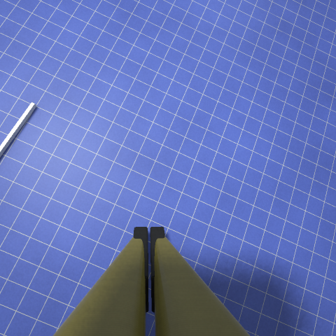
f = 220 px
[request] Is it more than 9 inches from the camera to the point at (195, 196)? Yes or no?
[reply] no
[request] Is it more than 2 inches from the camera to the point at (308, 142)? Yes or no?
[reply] yes
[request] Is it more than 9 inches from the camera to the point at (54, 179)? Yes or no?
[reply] no
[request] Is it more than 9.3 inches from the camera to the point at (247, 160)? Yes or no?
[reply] no
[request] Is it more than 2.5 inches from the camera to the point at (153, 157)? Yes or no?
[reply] yes
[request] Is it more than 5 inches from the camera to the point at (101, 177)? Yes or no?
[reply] no
